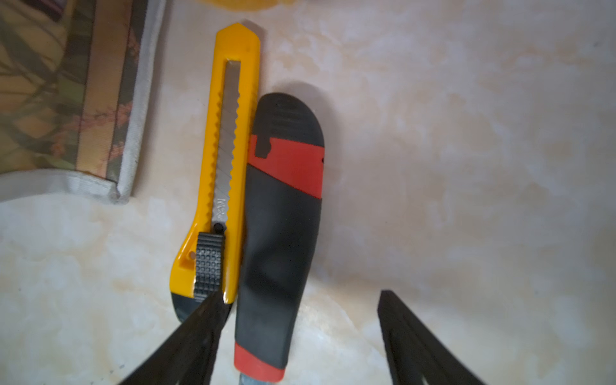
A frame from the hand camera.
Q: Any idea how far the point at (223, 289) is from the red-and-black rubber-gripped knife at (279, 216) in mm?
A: Approx. 48 millimeters.
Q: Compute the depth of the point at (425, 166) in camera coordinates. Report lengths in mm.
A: Approx. 113 millimeters.
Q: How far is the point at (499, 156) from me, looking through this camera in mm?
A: Approx. 109 millimeters.
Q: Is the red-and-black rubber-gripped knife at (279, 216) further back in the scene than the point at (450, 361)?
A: Yes.
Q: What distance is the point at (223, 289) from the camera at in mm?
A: Approx. 114 millimeters.
